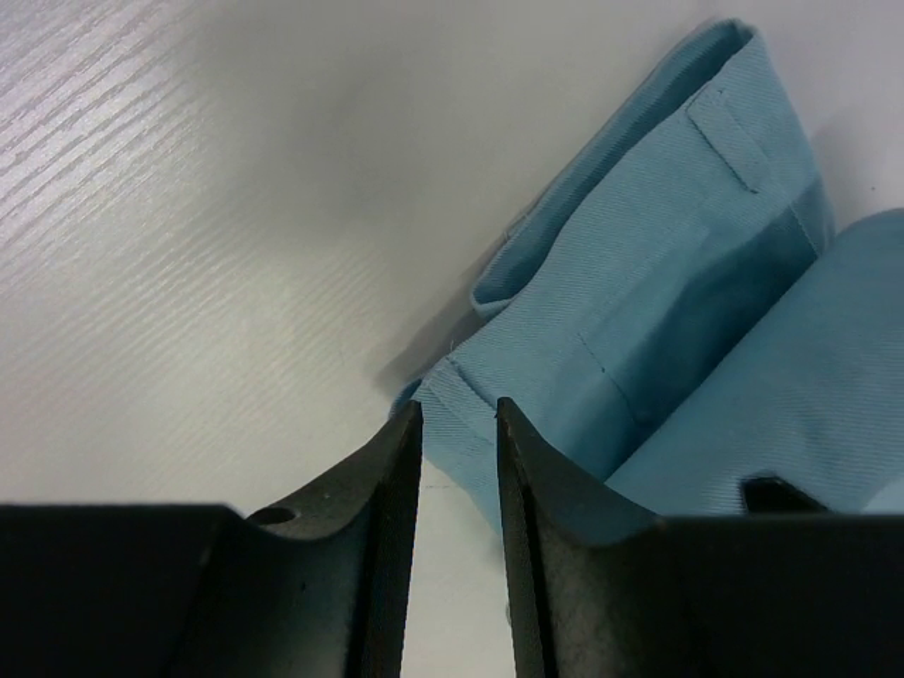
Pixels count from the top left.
(1) teleop check: sideways distance from claw to the cloth at (688, 215) in cm? Roughly is fine.
Solution: Right 10 cm.
(2) How far in front of the end effector tip, along its axis, is the cloth at (688, 215) in cm? Roughly is fine.
Solution: About 11 cm.
